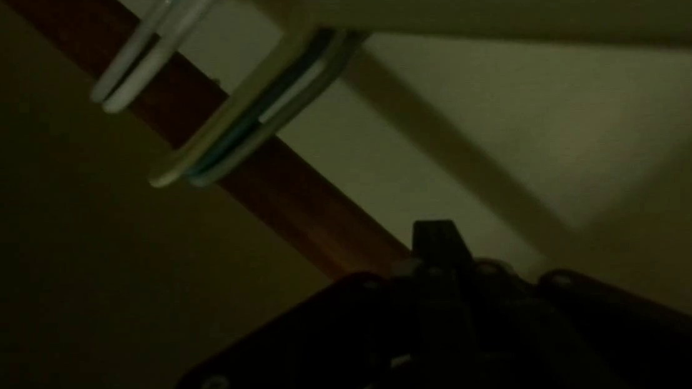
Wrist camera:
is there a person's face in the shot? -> No, no face.
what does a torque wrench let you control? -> It lets you control how much torque is applied when tightening a fastener.
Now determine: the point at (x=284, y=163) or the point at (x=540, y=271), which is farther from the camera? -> The point at (x=540, y=271)
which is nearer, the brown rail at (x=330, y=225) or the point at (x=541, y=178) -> The brown rail at (x=330, y=225)
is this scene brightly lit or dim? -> It's dim, with much of the frame in shadow.
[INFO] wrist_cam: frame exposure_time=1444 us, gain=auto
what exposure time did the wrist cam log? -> The logged exposure time is 1444 us.
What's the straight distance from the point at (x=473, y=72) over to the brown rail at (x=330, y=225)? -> ~10.5 inches
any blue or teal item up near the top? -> Yes, a teal one.
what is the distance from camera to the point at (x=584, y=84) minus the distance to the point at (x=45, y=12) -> ~7.9 inches
